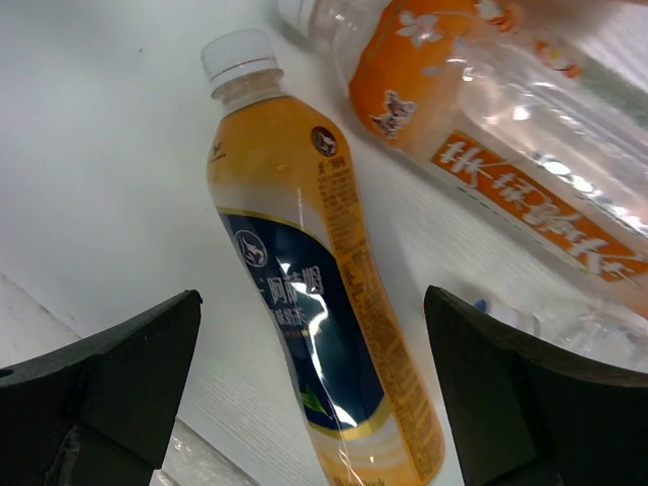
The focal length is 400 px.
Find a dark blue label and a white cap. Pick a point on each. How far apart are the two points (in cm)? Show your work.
Dark blue label: pixel (294, 270), depth: about 15.9 cm
White cap: pixel (241, 53), depth: about 15.5 cm
Offset in the image plane: about 8.8 cm
Depth offset = 15.9 - 15.5 = 0.4 cm
Distance = sqrt(offset in the image plane^2 + depth offset^2) = sqrt(8.8^2 + 0.4^2) = 8.8 cm
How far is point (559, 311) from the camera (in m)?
0.199
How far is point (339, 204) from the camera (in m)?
0.158
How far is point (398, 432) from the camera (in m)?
0.173
